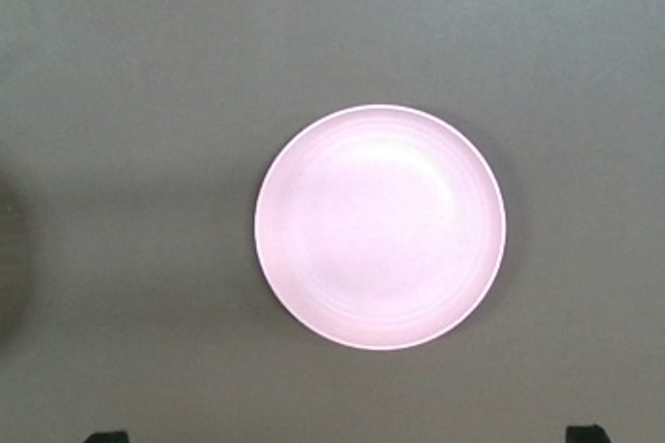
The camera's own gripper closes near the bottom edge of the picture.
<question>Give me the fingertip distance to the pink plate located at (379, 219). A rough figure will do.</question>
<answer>Approx. 43 centimetres.</answer>
